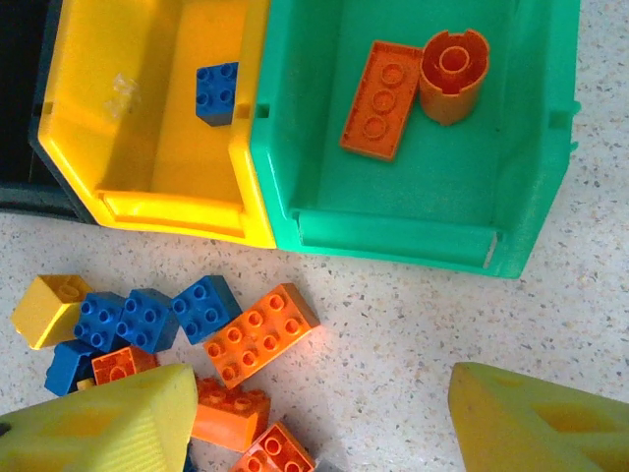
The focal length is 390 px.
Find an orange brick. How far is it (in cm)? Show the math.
Pixel: (389, 83)
Edges: (365, 155), (402, 45)
Size in the image = √((402 - 365)² + (155 - 45)²) = 116 px
Actual size ≈ 6.5 cm
Depth = focal length × actual size / size in the image = 390 × 6.5 / 116 = 21.9 cm
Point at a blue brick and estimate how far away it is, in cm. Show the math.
Pixel: (206, 305)
Edges: (181, 323), (230, 290)
Size in the image = √((230 - 181)² + (323 - 290)²) = 59 px
Actual size ≈ 3.5 cm
Depth = focal length × actual size / size in the image = 390 × 3.5 / 59 = 23.1 cm
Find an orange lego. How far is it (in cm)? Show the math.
Pixel: (280, 319)
Edges: (243, 313), (276, 356)
Size in the image = √((276 - 243)² + (356 - 313)²) = 54 px
Actual size ≈ 3.1 cm
Depth = focal length × actual size / size in the image = 390 × 3.1 / 54 = 22.4 cm
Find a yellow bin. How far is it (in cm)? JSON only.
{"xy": [123, 135], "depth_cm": 23.6}
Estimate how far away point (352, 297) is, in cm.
22.6
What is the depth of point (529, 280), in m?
0.201
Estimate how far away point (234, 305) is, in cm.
24.1
